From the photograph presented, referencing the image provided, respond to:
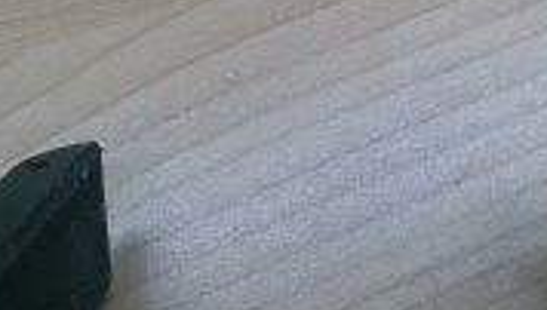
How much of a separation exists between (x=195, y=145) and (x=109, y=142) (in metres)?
0.016

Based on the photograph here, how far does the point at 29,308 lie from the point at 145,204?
0.047 metres

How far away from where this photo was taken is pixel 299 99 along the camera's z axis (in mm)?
124

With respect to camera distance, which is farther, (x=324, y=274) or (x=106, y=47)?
(x=106, y=47)

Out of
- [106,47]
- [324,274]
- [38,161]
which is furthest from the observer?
[106,47]

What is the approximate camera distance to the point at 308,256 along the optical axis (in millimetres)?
111

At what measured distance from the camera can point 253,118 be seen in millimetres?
123

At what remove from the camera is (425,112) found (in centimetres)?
12.3

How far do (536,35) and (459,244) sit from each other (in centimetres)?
4.8

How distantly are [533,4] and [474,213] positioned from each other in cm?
4.9

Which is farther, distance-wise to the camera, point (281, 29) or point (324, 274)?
point (281, 29)

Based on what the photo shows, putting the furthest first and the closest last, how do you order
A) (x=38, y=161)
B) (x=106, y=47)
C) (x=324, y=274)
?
(x=106, y=47) > (x=324, y=274) > (x=38, y=161)

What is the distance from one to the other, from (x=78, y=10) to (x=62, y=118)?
25mm

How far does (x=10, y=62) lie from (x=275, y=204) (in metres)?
0.059

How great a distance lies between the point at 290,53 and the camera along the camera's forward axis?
0.129 m

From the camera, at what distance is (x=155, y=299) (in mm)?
108

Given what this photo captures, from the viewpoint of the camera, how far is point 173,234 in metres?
0.113

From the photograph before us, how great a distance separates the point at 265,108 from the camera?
0.124m

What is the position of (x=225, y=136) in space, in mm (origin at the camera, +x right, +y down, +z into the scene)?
(-9, -3, 121)

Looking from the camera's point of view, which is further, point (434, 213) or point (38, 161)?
point (434, 213)

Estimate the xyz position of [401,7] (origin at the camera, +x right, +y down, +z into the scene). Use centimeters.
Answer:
(2.6, -3.0, 13.4)

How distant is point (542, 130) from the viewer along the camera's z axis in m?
0.121

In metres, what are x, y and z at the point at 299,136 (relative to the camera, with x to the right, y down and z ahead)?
(0.005, -0.003, 0.121)
